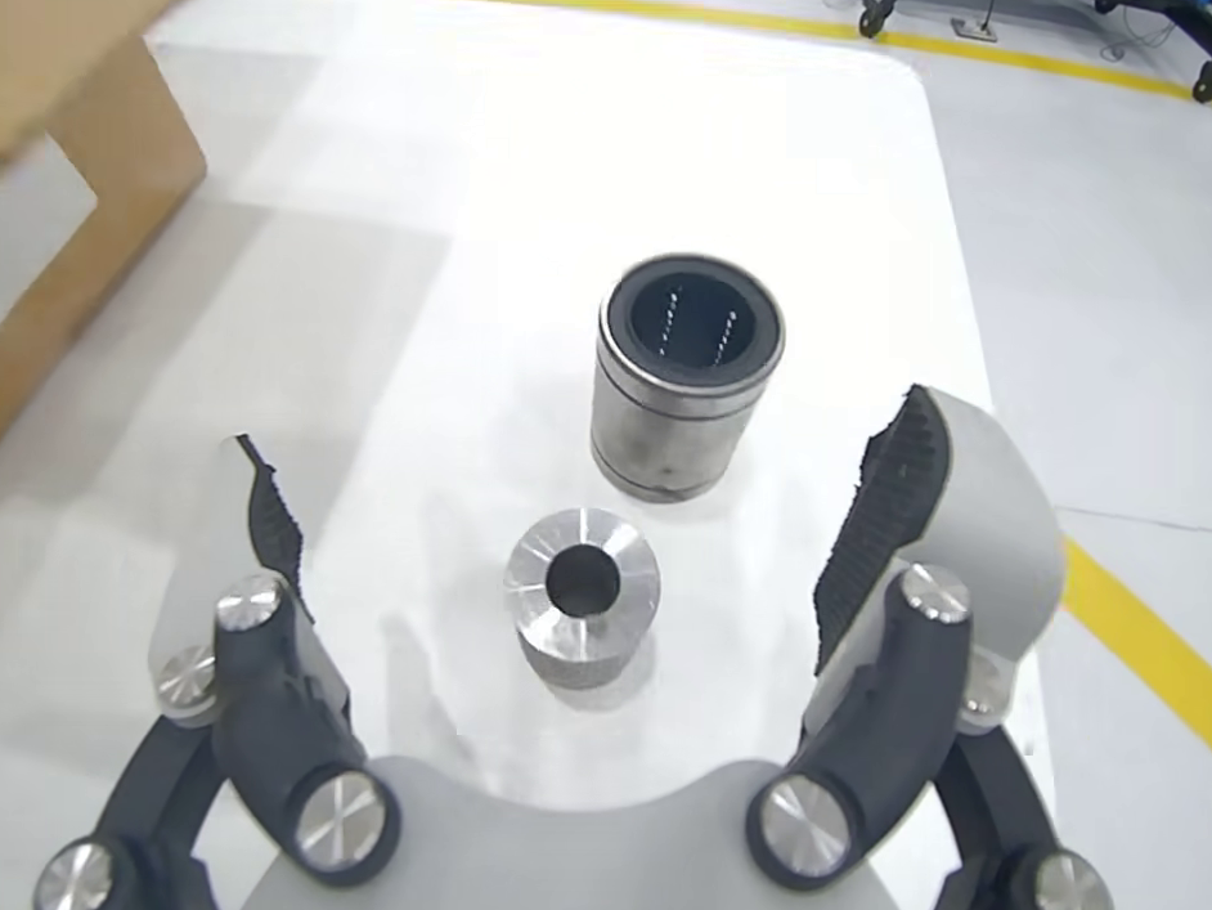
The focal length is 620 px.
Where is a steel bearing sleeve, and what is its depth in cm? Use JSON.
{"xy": [688, 380], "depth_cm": 15.7}
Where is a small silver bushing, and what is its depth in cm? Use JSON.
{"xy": [584, 582], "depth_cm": 15.5}
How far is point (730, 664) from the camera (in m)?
0.184
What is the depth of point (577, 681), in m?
0.167
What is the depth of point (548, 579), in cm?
15.2
